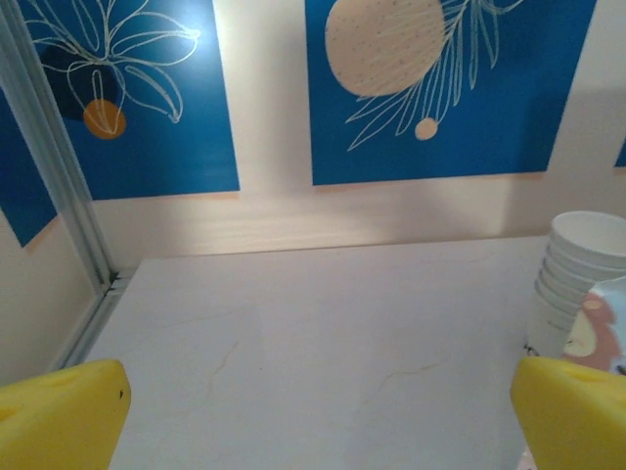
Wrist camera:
From the viewpoint of this photo, point (335, 69) is 566mm away.
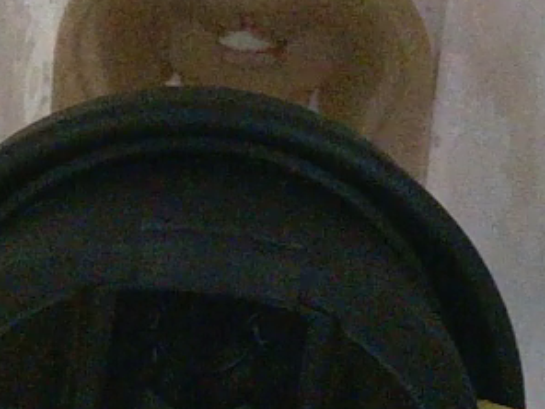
From the viewpoint of this photo, point (350, 139) is 86mm away.
